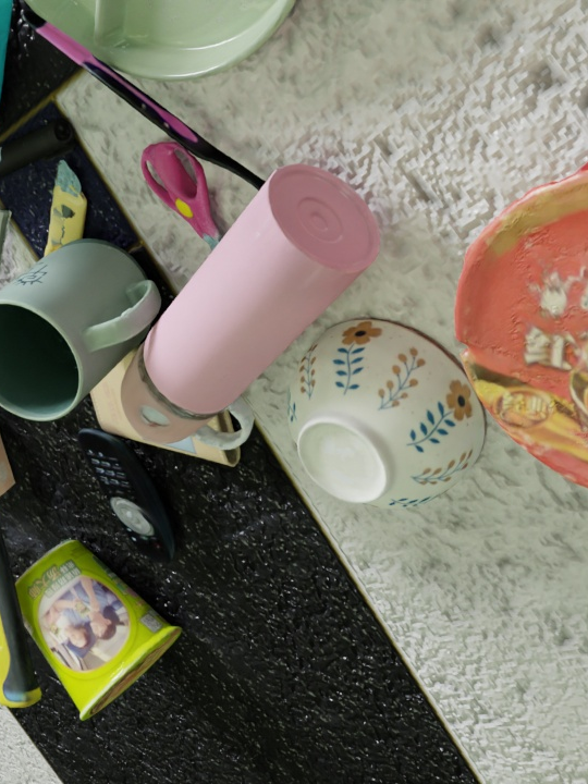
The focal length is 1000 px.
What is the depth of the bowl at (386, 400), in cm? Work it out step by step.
Edges: (287, 411), (485, 413)
Physical size parallel to the image plane ≈ 11.1 cm
Apparent size = √((485 - 287)² + (413 - 411)²) = 198 px
Distance from the camera = focal length · physical size / apparent size = 1000 · 11.1 / 198 = 56.1 cm
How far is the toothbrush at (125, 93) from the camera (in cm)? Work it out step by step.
Edges: (20, 12), (257, 188)
Physical size parallel to the image plane ≈ 15.9 cm
Apparent size = √((257 - 20)² + (188 - 12)²) = 295 px
Distance from the camera = focal length · physical size / apparent size = 1000 · 15.9 / 295 = 53.9 cm
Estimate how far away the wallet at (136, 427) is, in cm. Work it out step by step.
Edges: (107, 374), (237, 464)
Physical size parallel to the image plane ≈ 10.9 cm
Apparent size = √((237 - 107)² + (464 - 374)²) = 158 px
Distance from the camera = focal length · physical size / apparent size = 1000 · 10.9 / 158 = 69.0 cm
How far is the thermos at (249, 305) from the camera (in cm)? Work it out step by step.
Edges: (351, 188), (126, 420)
Physical size parallel to the image plane ≈ 18.0 cm
Apparent size = √((351 - 126)² + (420 - 188)²) = 323 px
Distance from the camera = focal length · physical size / apparent size = 1000 · 18.0 / 323 = 55.7 cm
